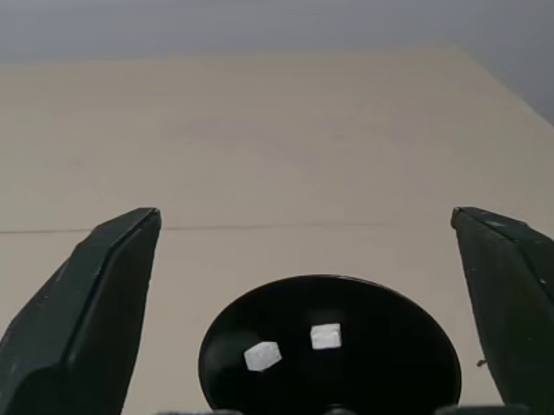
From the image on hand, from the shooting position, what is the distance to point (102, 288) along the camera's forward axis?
90 millimetres

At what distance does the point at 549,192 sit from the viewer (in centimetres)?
51.4

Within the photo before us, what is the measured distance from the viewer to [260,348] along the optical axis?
192mm

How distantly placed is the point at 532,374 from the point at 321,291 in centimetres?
12.4

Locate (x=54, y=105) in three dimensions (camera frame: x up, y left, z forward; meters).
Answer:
(0.153, 0.333, 0.791)

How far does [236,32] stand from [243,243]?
2.855 ft

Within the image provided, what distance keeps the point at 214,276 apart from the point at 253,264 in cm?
3.3

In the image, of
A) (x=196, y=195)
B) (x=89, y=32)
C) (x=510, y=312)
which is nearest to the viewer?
(x=510, y=312)

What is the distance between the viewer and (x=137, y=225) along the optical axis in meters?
0.108

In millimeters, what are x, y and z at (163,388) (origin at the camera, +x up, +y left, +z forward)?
(-106, 67, 322)

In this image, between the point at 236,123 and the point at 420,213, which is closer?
the point at 420,213

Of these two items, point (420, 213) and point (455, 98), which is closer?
point (420, 213)

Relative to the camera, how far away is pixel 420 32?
4.023 ft

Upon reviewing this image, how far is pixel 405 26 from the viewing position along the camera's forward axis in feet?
3.991

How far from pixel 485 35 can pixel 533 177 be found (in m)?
0.816

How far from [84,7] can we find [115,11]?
6.9 cm

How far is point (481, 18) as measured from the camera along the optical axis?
47.96 inches

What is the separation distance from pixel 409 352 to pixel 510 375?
0.107 m

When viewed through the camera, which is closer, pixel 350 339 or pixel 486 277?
pixel 486 277

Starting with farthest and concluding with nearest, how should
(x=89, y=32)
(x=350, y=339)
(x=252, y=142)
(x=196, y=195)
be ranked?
1. (x=89, y=32)
2. (x=252, y=142)
3. (x=196, y=195)
4. (x=350, y=339)

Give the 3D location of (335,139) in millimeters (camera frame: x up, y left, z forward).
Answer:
(79, -67, 640)

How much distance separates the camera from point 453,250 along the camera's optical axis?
0.437 m

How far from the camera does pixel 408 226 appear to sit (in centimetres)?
46.9
